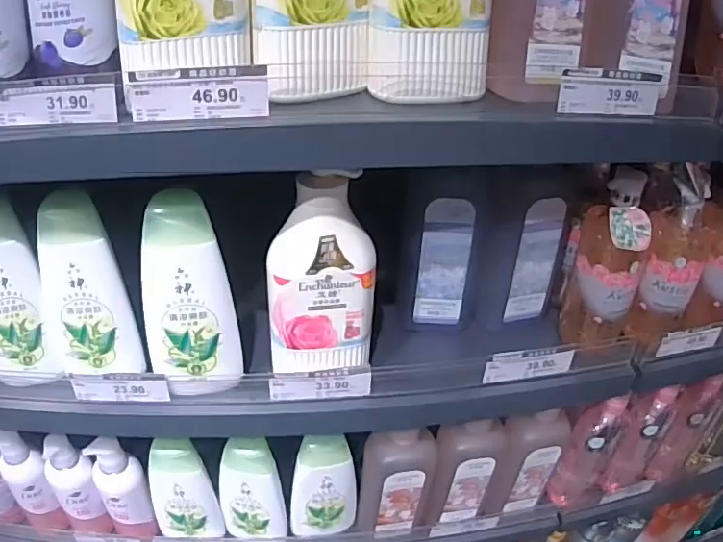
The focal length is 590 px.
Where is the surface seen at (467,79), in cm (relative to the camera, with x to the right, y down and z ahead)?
(8.6, -15.0, 44.9)

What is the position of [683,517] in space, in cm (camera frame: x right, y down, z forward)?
(65.6, 51.2, 99.3)

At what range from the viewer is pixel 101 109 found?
0.387 m

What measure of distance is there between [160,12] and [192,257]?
21.3cm

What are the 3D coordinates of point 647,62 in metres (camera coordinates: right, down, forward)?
(0.250, -0.169, 0.440)

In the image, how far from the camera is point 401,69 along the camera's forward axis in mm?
430

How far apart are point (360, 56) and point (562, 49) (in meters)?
0.171

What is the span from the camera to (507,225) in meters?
0.610

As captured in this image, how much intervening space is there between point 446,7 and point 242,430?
50.3 cm

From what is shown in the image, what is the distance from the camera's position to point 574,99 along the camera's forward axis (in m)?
0.437

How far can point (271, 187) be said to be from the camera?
501mm

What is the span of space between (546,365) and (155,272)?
0.411m

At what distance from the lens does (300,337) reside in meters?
0.550

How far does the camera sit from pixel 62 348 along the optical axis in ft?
1.757

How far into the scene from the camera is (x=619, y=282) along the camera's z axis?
0.577 meters

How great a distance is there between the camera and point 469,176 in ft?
1.926

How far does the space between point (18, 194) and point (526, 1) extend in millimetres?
466
